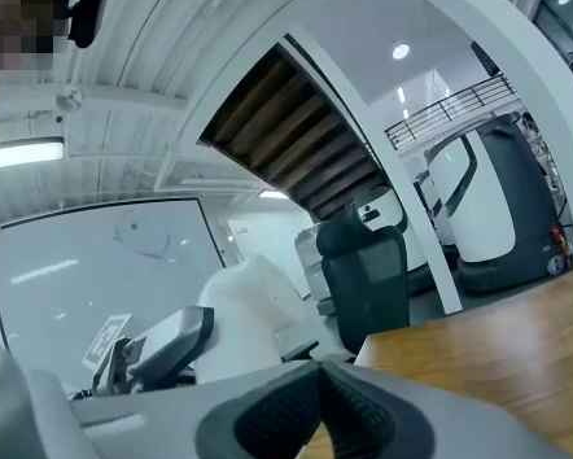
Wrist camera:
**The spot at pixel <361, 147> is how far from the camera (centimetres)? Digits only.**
225.5

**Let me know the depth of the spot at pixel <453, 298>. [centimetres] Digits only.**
79.8

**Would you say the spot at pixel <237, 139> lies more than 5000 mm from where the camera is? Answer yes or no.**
no

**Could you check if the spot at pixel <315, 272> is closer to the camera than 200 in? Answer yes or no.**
yes

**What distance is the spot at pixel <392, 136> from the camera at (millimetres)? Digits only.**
5654

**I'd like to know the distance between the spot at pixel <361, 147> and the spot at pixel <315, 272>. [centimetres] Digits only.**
164.0

